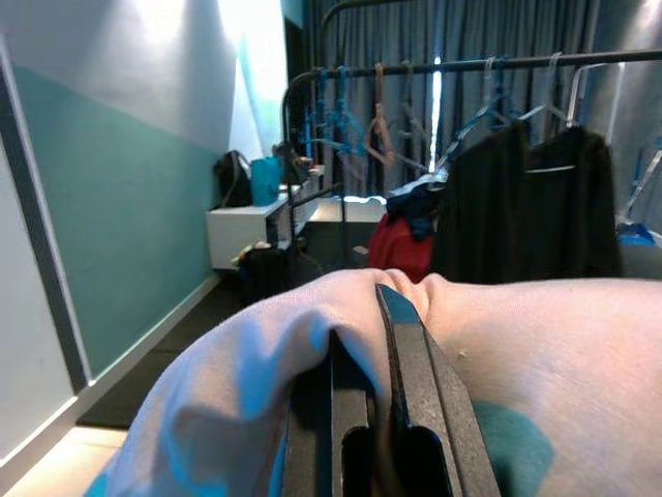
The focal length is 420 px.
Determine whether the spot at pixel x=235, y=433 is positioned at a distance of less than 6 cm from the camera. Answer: No
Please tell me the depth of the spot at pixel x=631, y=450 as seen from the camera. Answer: It's roughly 7 cm from the lens.
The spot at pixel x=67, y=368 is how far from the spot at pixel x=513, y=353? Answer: Just about 163 cm.
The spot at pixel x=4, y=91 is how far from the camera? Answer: I'd estimate 114 cm.
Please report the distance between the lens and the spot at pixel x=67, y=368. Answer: Looks like 138 cm.
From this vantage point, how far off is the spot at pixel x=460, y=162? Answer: 68 cm from the camera.
